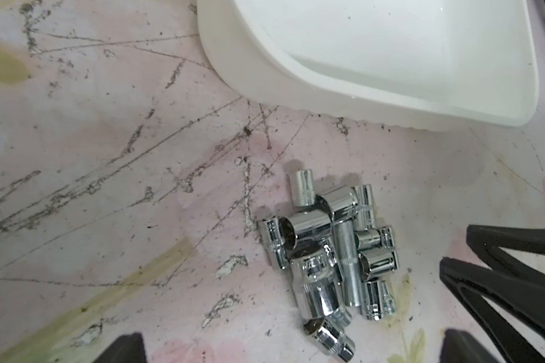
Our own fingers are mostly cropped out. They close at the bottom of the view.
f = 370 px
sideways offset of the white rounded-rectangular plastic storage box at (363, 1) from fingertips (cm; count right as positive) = 5.1
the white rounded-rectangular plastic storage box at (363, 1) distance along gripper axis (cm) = 22.2
